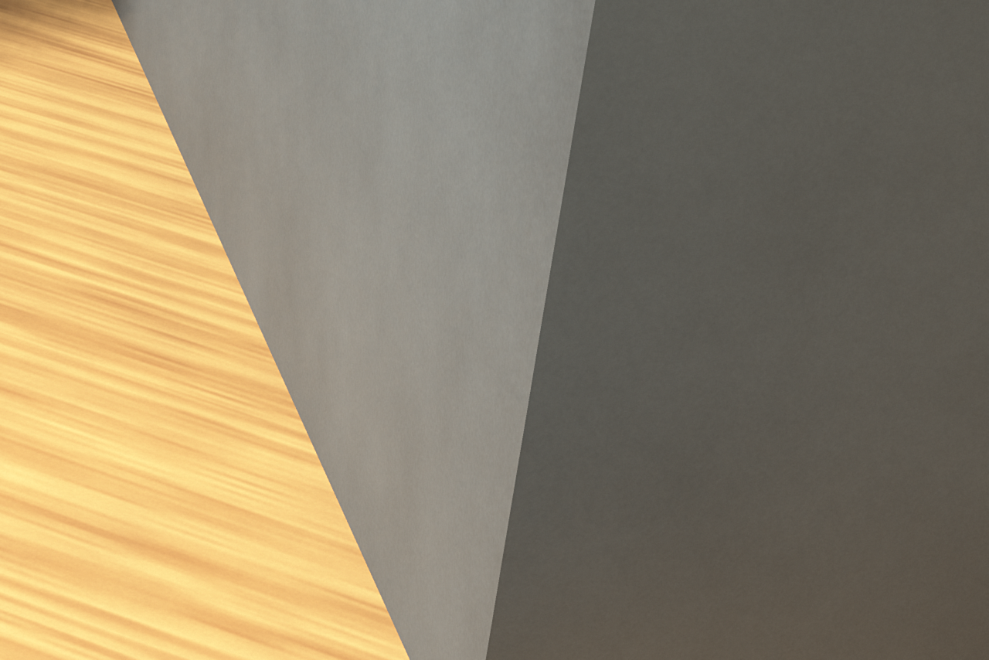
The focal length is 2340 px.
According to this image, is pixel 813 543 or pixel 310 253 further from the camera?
pixel 310 253

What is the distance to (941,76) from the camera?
361 millimetres

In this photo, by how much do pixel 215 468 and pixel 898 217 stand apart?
0.557 feet

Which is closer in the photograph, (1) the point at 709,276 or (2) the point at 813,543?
(1) the point at 709,276

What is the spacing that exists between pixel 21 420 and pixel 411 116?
12.1 cm

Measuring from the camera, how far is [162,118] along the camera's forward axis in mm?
630

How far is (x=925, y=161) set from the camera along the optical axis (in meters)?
0.368

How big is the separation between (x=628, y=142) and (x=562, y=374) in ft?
0.132

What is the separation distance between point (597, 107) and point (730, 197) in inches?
1.14

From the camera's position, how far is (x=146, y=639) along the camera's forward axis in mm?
427

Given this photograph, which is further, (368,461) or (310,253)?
(310,253)

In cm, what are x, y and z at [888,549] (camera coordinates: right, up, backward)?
(6.9, -3.8, -40.7)

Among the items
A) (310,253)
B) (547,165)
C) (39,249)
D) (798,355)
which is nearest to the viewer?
(547,165)

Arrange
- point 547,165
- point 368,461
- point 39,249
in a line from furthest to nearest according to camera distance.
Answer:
point 39,249
point 368,461
point 547,165

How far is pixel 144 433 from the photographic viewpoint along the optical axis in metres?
0.489

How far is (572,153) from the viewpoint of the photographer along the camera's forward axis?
13.68 inches

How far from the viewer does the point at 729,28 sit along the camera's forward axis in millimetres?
345

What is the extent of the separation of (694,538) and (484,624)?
3.8 centimetres

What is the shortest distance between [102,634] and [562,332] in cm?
11.8

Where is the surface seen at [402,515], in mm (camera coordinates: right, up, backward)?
(-17, -35, -434)

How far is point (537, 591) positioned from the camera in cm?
38.8

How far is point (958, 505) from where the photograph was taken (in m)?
0.407

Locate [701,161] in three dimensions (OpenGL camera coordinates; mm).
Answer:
(32, 26, -355)
